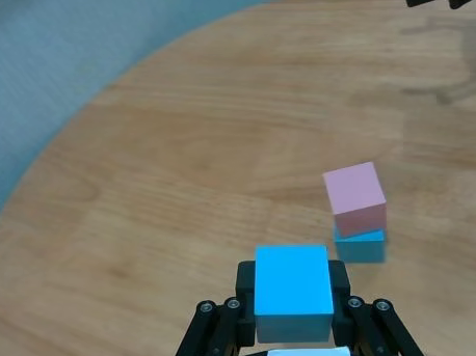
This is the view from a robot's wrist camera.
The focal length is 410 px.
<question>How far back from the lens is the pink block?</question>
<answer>234 mm</answer>
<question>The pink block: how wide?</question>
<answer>29 mm</answer>
